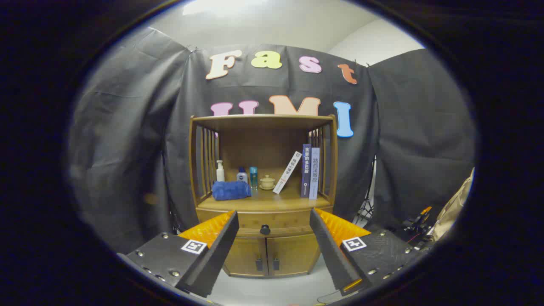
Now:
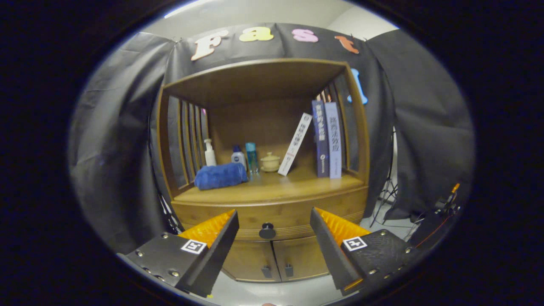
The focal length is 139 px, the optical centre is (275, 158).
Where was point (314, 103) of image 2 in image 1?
[304, 145]
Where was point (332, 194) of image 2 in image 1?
[307, 209]
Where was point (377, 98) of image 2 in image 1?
[363, 131]
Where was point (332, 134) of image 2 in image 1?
[313, 170]
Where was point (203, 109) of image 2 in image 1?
[216, 133]
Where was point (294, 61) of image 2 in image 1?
[291, 117]
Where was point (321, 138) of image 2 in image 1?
[306, 171]
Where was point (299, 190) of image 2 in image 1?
[287, 205]
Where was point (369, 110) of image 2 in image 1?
[352, 143]
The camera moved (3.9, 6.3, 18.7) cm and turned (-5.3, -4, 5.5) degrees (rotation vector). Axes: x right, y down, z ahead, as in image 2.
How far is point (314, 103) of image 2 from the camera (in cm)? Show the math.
Same point in image 1: (304, 145)
Lens distortion: too large to triangulate
Depth ~ 38.8 cm
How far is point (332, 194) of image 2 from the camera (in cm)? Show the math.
Same point in image 1: (307, 209)
Lens distortion: too large to triangulate
Depth ~ 30.3 cm
